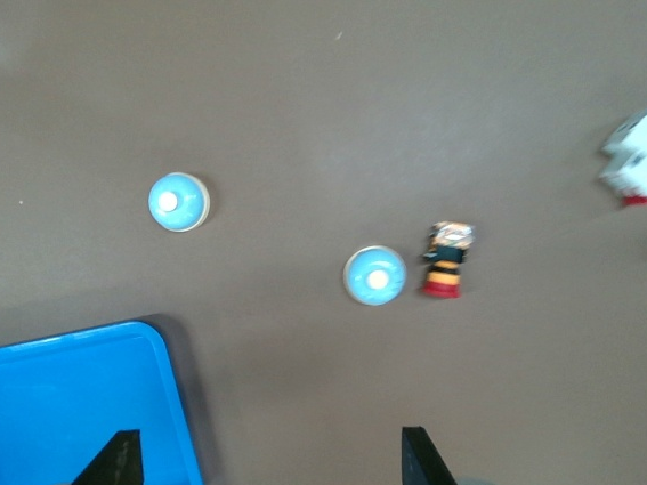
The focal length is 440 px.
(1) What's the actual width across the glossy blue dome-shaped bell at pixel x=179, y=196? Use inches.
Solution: 2.4 inches.
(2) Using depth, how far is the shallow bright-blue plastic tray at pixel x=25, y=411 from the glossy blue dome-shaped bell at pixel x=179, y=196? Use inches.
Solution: 13.6 inches.
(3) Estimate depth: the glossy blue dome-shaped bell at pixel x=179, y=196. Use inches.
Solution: 17.8 inches.
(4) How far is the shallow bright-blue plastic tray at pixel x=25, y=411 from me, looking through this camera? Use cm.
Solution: 54.6 centimeters.
